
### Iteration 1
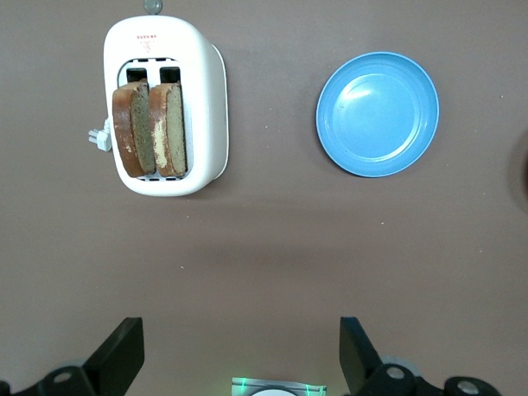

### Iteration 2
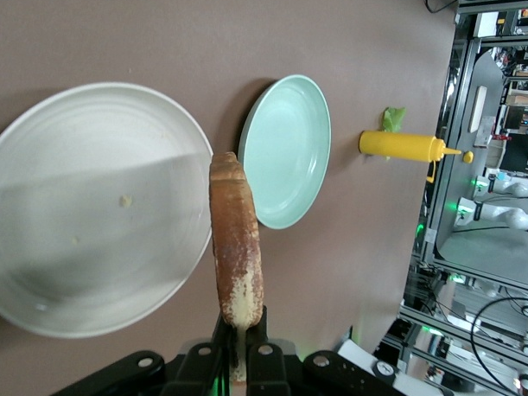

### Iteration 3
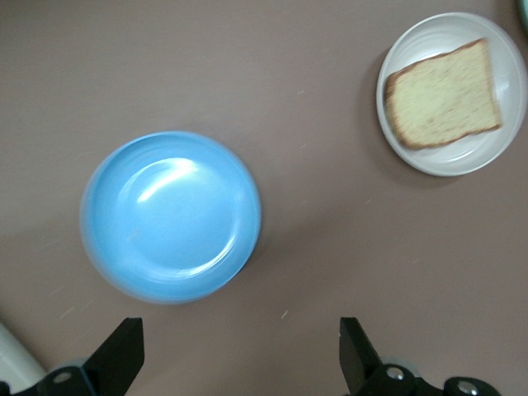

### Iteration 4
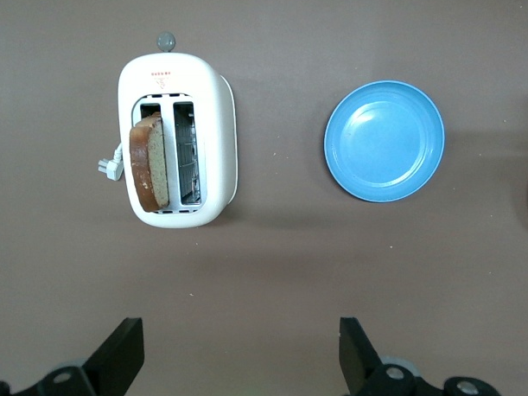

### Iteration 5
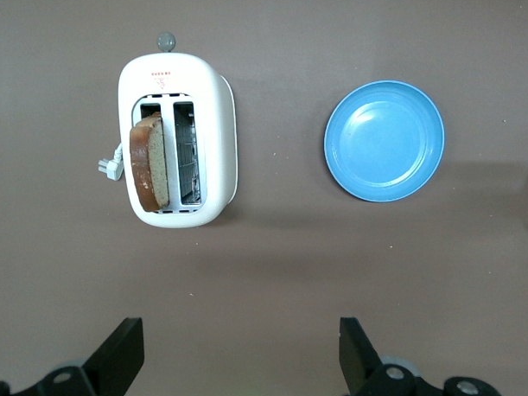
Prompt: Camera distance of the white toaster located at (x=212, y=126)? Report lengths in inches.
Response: 16.5

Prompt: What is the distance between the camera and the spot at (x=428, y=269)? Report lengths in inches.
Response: 24.1

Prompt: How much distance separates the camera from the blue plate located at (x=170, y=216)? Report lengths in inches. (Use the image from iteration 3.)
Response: 16.0

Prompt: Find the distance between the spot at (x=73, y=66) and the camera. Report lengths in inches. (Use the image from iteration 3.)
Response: 15.2

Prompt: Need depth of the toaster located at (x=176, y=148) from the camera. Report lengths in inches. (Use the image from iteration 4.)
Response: 16.8

